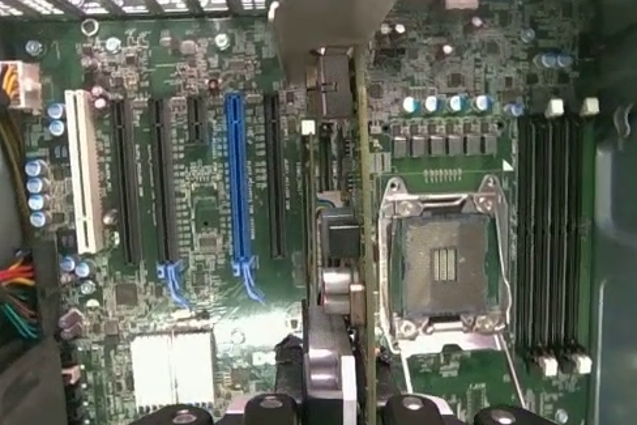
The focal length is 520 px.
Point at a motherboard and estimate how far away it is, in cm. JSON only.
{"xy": [171, 174], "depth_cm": 28.2}
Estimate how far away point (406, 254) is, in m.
0.293
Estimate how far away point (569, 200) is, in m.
0.297
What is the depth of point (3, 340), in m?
0.246
